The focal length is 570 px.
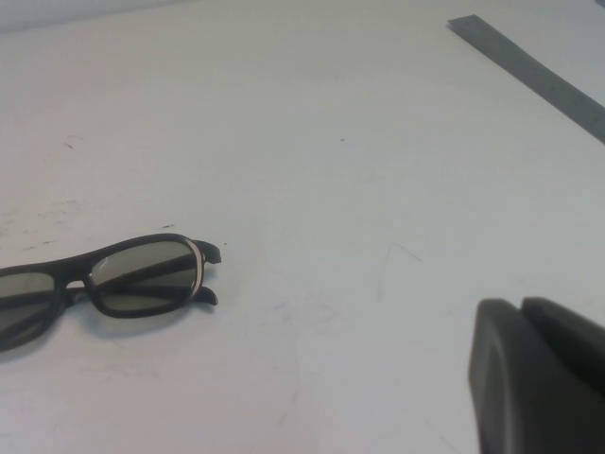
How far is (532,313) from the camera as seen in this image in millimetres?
107

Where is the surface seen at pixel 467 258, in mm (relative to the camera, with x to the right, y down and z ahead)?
(94, 14, 312)

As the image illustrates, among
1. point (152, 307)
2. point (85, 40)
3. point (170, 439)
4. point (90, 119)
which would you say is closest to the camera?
point (170, 439)

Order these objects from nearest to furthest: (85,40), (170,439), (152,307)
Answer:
(170,439), (152,307), (85,40)

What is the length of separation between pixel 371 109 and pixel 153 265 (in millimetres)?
222

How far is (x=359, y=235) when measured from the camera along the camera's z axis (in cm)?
33.4

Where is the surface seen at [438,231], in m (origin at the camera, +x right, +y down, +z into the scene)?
(0.083, -0.001, 0.330)

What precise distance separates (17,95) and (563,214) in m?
0.46

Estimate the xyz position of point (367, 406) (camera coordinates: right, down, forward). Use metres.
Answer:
(0.032, 0.076, 0.250)

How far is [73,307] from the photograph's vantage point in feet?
1.03

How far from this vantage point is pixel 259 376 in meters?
0.27

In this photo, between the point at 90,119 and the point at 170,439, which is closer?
the point at 170,439

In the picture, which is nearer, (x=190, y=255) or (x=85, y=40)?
(x=190, y=255)

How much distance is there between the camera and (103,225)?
36.4 cm

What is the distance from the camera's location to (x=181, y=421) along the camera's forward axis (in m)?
0.25

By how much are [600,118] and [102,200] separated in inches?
13.70

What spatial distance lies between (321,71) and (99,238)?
0.25 m

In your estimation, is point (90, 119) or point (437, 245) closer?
point (437, 245)

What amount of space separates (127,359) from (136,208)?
123 millimetres

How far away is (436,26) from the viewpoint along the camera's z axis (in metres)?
0.54

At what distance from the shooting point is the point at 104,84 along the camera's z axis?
515 millimetres

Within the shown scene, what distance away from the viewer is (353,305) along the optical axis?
29.4cm

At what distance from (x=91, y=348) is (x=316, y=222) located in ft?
0.47
